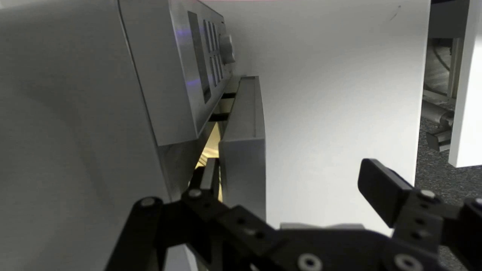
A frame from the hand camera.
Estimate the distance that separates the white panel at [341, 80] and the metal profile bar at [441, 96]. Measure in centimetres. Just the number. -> 76.9
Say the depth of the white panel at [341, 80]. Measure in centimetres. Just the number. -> 37.2
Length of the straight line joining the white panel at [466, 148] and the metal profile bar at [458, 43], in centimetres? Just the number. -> 33.9
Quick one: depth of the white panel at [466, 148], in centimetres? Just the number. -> 55.9
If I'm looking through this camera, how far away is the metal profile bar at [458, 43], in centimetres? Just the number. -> 71.1
